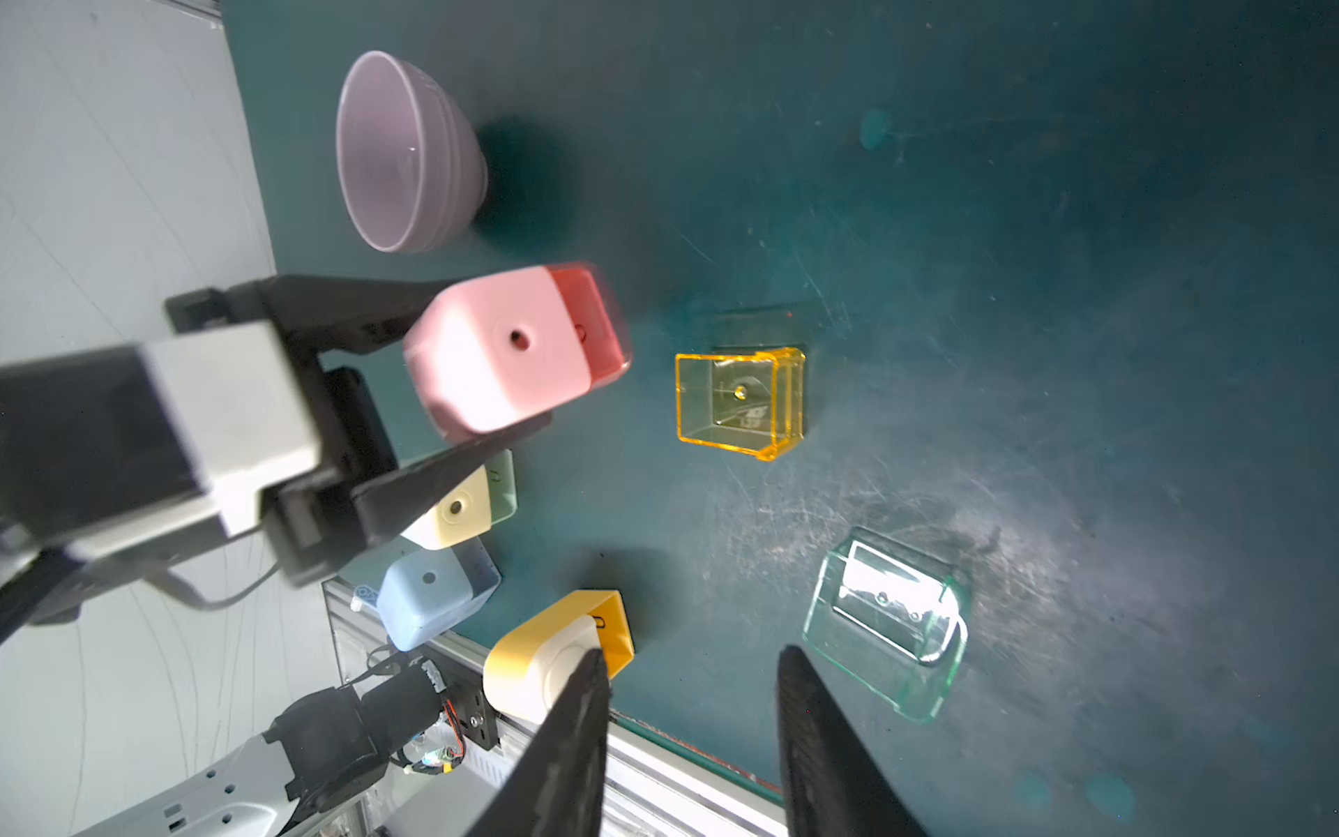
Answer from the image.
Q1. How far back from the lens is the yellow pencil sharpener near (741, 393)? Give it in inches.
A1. 10.1

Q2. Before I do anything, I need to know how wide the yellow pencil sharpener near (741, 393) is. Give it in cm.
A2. 5.0

